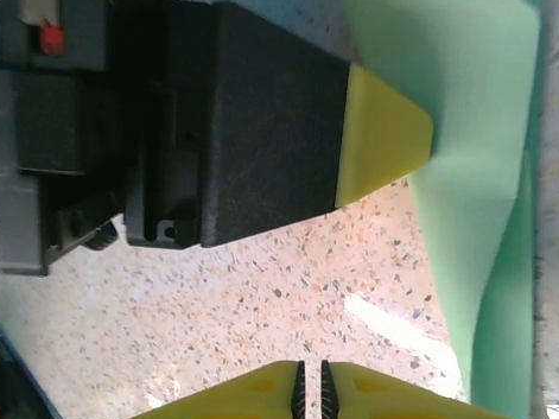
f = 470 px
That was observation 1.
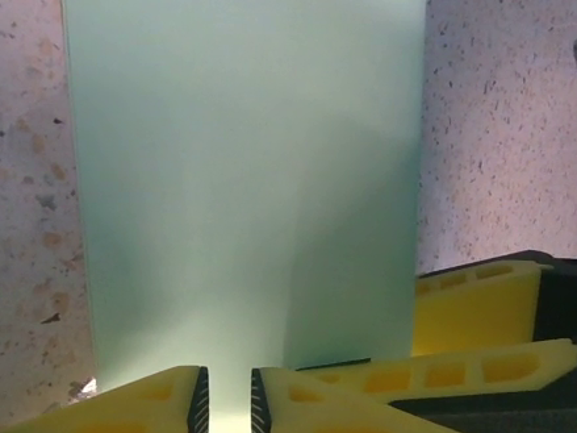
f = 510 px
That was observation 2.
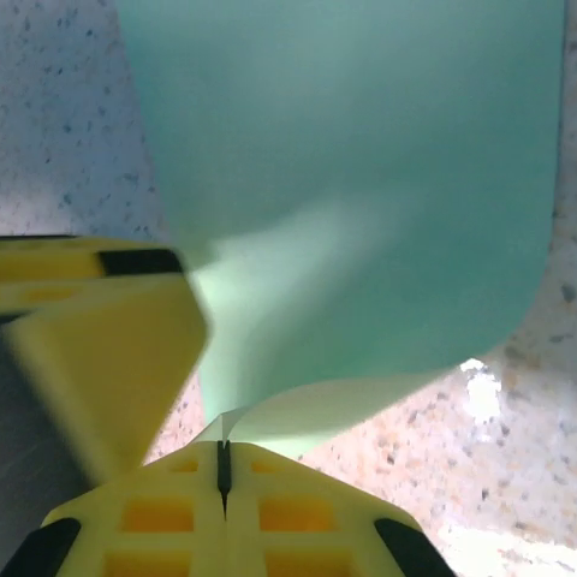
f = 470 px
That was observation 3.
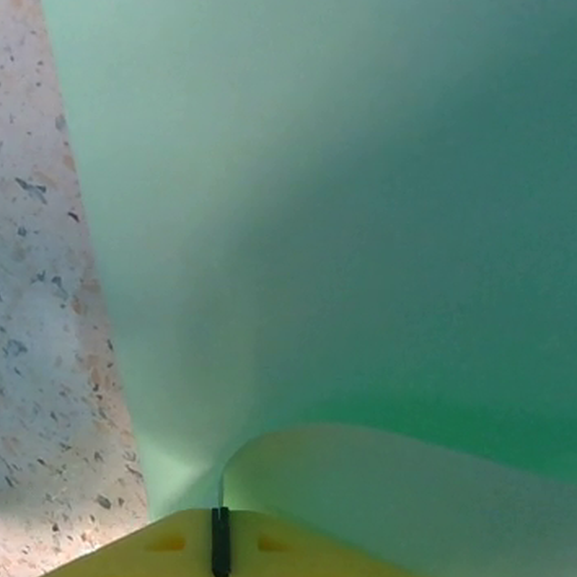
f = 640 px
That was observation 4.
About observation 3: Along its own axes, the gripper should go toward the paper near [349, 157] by 2.6 cm right and 5.4 cm up.
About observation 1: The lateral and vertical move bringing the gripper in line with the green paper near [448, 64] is 4.0 cm right and 5.1 cm up.
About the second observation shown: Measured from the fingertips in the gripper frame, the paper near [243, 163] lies 0.3 cm right, 2.8 cm up and 3.9 cm forward.
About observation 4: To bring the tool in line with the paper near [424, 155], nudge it right.
